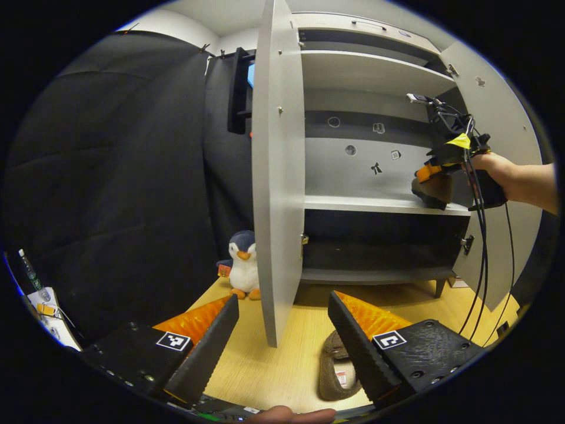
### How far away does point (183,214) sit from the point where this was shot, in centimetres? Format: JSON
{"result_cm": 75.6}

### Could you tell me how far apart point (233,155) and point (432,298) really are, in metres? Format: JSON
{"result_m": 1.058}

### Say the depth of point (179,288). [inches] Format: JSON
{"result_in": 27.4}

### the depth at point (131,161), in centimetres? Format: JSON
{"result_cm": 50.7}

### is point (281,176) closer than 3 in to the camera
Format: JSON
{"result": false}

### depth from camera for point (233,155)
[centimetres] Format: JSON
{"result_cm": 88.9}

